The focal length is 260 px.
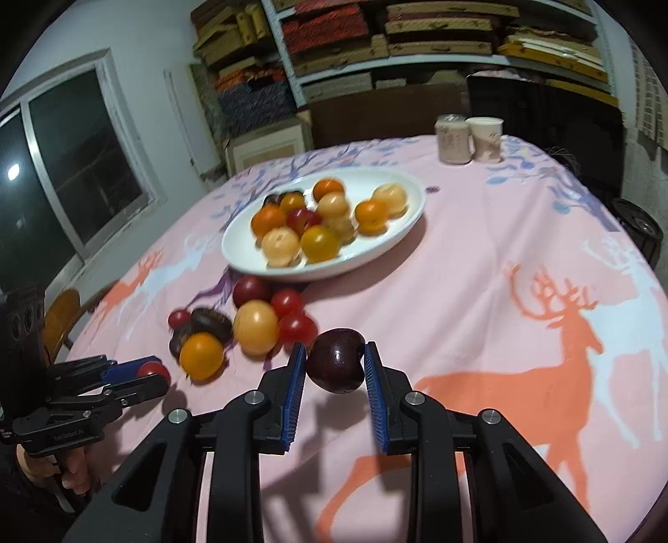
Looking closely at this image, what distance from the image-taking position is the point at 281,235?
258 millimetres

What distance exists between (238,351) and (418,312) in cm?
15.6

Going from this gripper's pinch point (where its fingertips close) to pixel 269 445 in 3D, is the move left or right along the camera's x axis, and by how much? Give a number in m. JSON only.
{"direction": "left", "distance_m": 0.021}

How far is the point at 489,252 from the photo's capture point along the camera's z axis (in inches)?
8.43

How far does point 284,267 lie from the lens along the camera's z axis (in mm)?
268

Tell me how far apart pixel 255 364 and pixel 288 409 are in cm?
13.3

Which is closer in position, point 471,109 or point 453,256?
point 453,256

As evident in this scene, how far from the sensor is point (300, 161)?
62.0 centimetres

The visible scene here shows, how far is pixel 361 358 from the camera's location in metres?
0.116

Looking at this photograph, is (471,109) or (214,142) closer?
(471,109)

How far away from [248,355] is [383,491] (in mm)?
151

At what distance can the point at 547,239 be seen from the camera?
0.202 metres

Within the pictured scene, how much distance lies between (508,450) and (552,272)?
0.686ft

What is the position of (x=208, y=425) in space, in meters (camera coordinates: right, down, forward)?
(-0.042, 0.046, 0.068)

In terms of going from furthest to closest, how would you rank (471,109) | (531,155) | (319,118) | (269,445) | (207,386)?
1. (319,118)
2. (471,109)
3. (531,155)
4. (207,386)
5. (269,445)

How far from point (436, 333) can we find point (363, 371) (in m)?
0.082

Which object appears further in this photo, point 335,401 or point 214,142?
point 214,142

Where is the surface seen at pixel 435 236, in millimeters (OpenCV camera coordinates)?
(107, -52, 257)

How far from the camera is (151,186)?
1130 mm

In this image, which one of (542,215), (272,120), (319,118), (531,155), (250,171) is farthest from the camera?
(272,120)

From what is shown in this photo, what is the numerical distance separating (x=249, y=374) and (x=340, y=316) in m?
0.089

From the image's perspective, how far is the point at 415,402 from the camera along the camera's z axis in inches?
2.98

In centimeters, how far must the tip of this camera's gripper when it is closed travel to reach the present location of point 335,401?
4.6

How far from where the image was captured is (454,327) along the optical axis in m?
0.163

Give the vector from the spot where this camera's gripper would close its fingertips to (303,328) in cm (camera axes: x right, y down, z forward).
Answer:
(-2.5, -0.5, 5.6)

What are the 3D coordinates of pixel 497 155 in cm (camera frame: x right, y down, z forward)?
(30.4, -24.4, 37.1)

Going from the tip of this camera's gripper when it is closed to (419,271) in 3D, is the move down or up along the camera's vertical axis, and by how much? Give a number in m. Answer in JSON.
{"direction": "up", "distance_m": 0.049}
